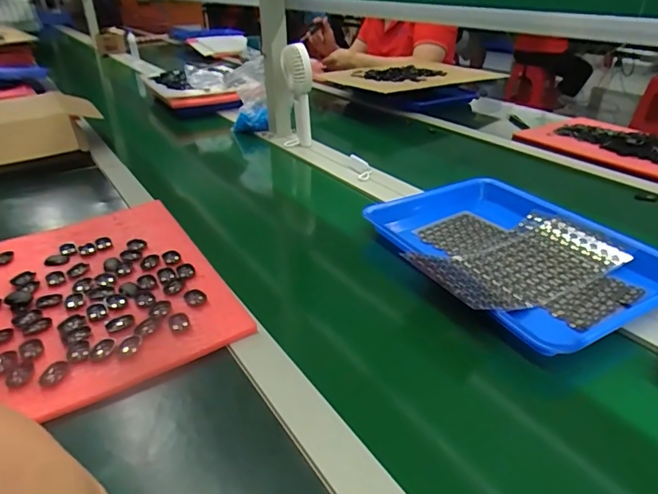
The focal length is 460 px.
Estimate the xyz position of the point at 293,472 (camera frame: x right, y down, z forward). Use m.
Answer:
(-0.026, 0.167, 0.343)

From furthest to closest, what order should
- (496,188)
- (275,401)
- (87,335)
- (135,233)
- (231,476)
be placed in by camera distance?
(496,188) > (135,233) > (87,335) > (275,401) > (231,476)

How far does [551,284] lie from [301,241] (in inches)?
28.89

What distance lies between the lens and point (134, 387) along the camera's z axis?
0.413 metres

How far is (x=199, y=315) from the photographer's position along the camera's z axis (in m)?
0.484

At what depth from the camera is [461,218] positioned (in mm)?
676

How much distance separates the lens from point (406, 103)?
121.1 cm

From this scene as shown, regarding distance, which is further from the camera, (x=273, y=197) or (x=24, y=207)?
(x=273, y=197)

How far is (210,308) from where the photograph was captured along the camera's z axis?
49.4 centimetres

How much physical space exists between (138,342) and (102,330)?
0.047m

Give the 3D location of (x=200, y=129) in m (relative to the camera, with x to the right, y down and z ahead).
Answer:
(-0.349, -0.320, 1.261)

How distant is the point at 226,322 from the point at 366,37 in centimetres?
153.2

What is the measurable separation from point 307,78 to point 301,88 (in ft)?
0.083

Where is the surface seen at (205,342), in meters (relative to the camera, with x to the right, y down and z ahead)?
(-0.119, 0.092, 0.448)

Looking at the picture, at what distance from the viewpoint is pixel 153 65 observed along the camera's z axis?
2.086 m

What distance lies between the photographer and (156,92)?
4.399 ft

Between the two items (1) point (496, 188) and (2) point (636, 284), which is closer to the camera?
(2) point (636, 284)

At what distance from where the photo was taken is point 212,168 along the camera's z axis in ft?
4.392

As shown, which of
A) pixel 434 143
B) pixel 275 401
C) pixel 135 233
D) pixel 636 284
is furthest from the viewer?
pixel 434 143

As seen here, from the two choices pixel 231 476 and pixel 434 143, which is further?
pixel 434 143

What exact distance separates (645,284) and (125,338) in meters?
0.568

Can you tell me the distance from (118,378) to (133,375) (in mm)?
12

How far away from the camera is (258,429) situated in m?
0.379
